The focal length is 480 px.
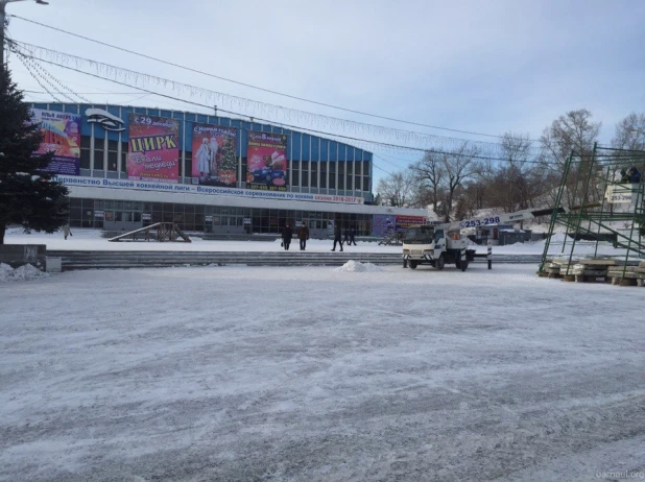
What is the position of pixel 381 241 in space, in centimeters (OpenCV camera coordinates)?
(564, 5, 4581)

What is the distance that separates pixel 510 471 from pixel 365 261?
74.1 ft

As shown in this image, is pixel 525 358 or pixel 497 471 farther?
pixel 525 358

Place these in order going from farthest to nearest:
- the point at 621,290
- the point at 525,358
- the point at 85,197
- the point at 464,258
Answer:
the point at 85,197
the point at 464,258
the point at 621,290
the point at 525,358

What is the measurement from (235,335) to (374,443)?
422 cm

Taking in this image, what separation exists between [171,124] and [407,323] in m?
45.9

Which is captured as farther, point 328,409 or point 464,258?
point 464,258

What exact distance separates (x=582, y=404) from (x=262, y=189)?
50.4 meters

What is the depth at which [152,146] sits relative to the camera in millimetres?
48125

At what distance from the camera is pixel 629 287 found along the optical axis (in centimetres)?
1571

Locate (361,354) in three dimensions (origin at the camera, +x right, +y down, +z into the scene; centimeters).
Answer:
(53, 154, 653)

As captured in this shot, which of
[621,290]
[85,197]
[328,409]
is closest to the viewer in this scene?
[328,409]

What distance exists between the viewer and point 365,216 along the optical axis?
56.8 m

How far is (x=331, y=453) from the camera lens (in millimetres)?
3604

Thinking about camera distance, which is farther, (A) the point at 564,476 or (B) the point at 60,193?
(B) the point at 60,193

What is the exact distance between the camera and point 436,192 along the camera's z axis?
7944cm

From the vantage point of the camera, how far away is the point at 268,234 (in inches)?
2014

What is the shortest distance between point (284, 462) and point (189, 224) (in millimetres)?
46403

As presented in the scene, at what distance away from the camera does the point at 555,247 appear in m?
44.1

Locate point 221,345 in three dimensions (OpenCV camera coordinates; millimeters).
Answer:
(-1447, 1507, 6887)

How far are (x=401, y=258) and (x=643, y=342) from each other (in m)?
18.6

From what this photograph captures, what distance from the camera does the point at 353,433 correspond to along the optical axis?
395cm

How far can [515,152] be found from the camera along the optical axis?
66375 mm
